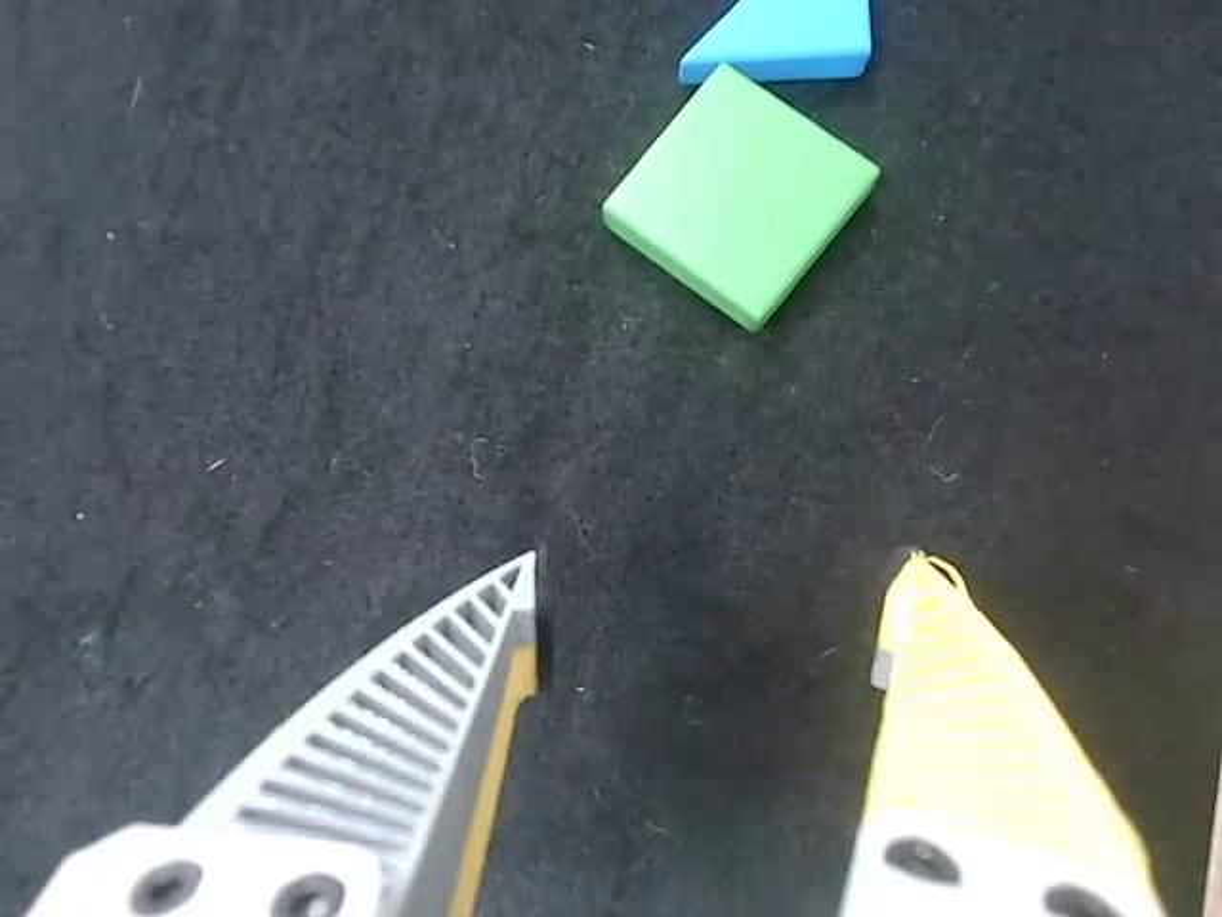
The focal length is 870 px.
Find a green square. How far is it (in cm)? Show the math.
Pixel: (745, 190)
Endpoints: (674, 276), (803, 115)
Span in pixels = √((803 − 674)² + (276 − 115)²) = 206 px
Physical span ≈ 3.7 cm
Depth = focal length × physical span ÷ span in pixels = 870 × 3.7 ÷ 206 = 15.6 cm
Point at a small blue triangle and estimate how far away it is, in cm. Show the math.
Pixel: (774, 39)
Endpoints: (695, 42), (870, 38)
Span in pixels = √((870 − 695)² + (42 − 38)²) = 175 px
Physical span ≈ 3.2 cm
Depth = focal length × physical span ÷ span in pixels = 870 × 3.2 ÷ 175 = 15.9 cm
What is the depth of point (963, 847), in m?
0.077
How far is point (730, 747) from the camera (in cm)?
14.6
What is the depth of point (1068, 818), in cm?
8.5
